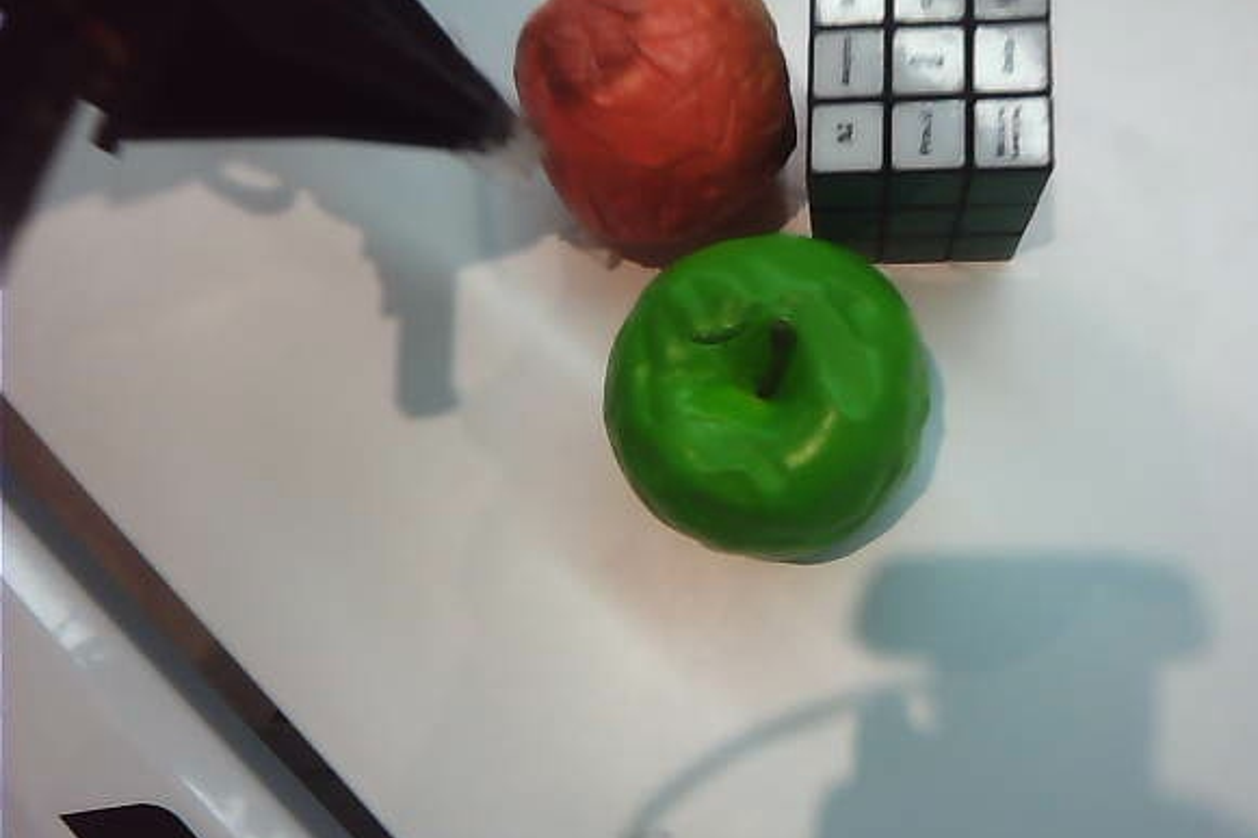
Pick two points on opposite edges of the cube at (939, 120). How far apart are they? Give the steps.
Real span ~ 5.5 cm
Edges: (810, 120), (1051, 120)
Span in pixels = 1051 - 810 = 241 px
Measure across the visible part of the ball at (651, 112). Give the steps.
Real span ~ 6.3 cm
Edges: (540, 144), (786, 74)
Span in pixels = sqrt((786 - 540)**2 + (144 - 74)**2) = 256 px
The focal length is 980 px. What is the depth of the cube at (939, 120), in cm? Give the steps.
Depth = focal length * real span / span in pixels = 980 * 5.5 / 241 = 22.4 cm
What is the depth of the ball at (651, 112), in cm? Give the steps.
Depth = focal length * real span / span in pixels = 980 * 6.3 / 256 = 24.1 cm
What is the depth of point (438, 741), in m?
0.29
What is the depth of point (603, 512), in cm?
28.8
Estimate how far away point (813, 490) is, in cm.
21.7
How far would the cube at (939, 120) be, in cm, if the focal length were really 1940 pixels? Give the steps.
Depth = focal length * real span / span in pixels = 1940 * 5.5 / 241 = 44.3 cm
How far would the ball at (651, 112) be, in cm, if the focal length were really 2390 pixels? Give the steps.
Depth = focal length * real span / span in pixels = 2390 * 6.3 / 256 = 58.8 cm
